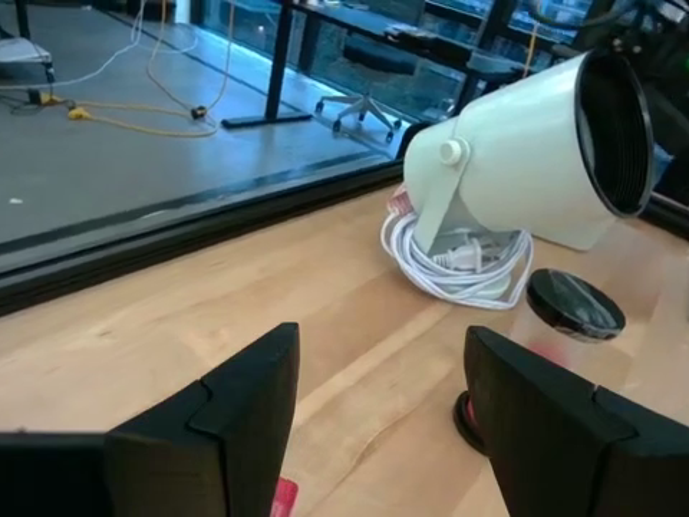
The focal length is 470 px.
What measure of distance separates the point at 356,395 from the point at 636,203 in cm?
22.7

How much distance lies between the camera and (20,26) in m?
2.85

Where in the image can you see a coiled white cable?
[457,266]

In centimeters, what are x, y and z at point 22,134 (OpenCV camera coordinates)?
(-155.5, -59.9, 220.3)

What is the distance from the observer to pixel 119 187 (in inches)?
79.88

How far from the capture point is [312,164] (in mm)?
2764

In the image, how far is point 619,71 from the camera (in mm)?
316

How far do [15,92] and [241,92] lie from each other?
56.67 inches

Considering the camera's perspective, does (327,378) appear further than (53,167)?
No

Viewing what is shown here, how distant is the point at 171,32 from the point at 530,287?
195.68 inches

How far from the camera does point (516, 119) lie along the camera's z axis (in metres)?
0.30

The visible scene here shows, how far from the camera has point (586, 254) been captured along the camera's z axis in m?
0.52

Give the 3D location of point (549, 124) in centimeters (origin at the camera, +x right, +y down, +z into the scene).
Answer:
(12.2, -8.0, 27.8)

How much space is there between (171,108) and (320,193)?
282.8cm

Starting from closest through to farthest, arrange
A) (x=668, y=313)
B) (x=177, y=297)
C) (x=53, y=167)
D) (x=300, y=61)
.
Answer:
(x=177, y=297), (x=668, y=313), (x=53, y=167), (x=300, y=61)

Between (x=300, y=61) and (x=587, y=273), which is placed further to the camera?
(x=300, y=61)

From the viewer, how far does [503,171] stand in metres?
0.31

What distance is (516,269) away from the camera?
0.42m
